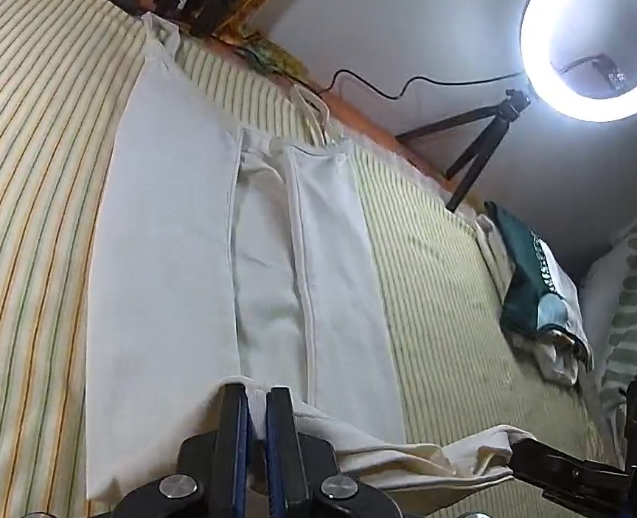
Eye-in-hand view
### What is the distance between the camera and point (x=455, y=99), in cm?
61.7 centimeters.

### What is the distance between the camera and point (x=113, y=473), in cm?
15.4 centimeters.

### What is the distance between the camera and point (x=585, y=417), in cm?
60.7 centimeters.

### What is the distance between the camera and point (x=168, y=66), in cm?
33.2 centimeters.

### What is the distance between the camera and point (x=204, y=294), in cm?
24.4 centimeters.

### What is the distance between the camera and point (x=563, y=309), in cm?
59.4 centimeters.

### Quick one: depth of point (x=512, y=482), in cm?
37.4 centimeters.

